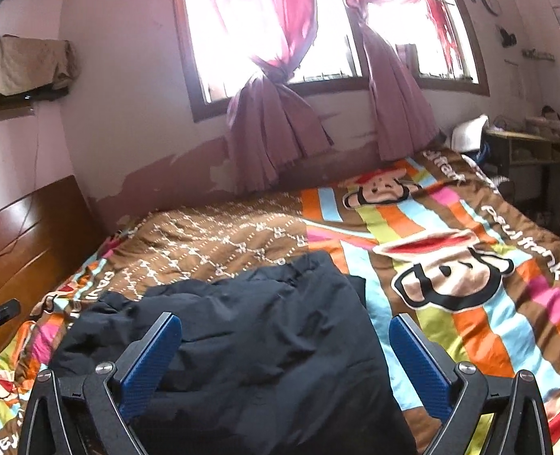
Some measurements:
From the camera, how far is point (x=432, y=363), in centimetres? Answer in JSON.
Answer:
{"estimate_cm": 6.9}
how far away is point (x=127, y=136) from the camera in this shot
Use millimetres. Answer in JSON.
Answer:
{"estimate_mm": 1131}
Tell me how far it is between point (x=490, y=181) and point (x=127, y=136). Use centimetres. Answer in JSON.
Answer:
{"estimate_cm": 180.0}
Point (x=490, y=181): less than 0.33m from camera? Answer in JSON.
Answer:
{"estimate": false}
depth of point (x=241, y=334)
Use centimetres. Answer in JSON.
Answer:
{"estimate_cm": 24.8}
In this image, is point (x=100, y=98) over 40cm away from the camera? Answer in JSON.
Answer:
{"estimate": true}
